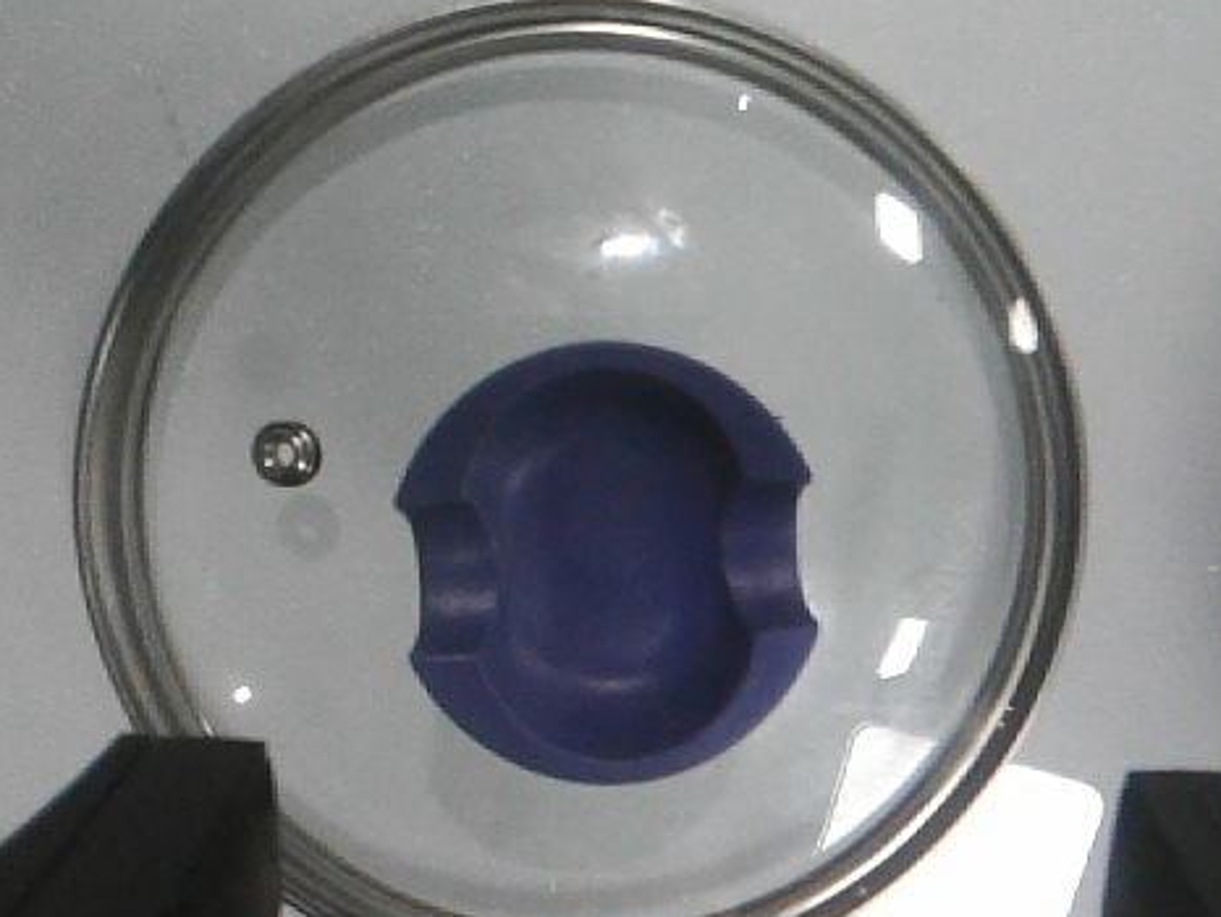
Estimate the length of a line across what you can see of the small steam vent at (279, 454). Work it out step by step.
Real span ≈ 1.1 cm
Edges: (250, 454), (320, 454)
Span in the image = 320 − 250 = 70 px
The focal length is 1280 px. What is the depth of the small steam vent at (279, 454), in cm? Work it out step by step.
Distance from the camera = focal length × real span ÷ span in the image = 1280 × 1.1 ÷ 70 = 20.1 cm
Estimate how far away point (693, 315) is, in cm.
23.0
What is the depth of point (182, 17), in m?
0.215
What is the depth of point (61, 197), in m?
0.216
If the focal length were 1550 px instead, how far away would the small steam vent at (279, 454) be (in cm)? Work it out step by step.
Distance from the camera = focal length × real span ÷ span in the image = 1550 × 1.1 ÷ 70 = 24.4 cm
